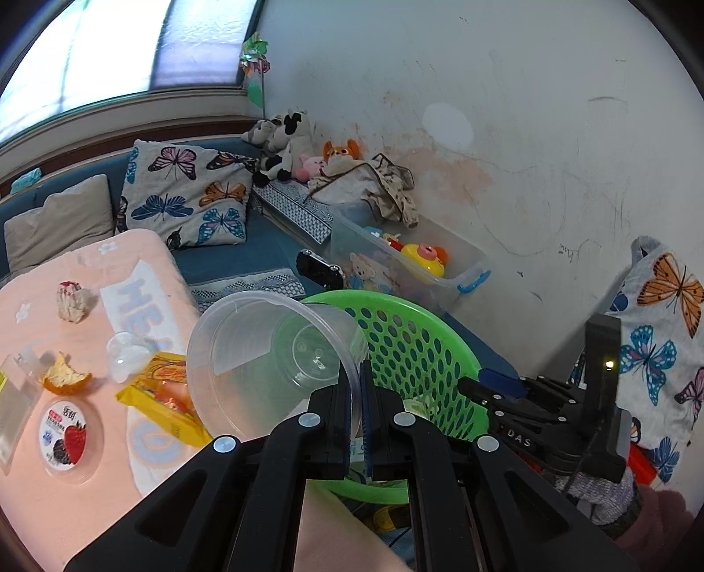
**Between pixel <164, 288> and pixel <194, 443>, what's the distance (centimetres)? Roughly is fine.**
23 centimetres

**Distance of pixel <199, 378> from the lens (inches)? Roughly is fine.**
5 inches

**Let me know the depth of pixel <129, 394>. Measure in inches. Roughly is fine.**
6 inches

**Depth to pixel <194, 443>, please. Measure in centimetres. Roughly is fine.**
17 centimetres

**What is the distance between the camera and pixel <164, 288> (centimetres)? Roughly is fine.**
31 centimetres

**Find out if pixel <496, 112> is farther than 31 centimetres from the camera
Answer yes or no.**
yes

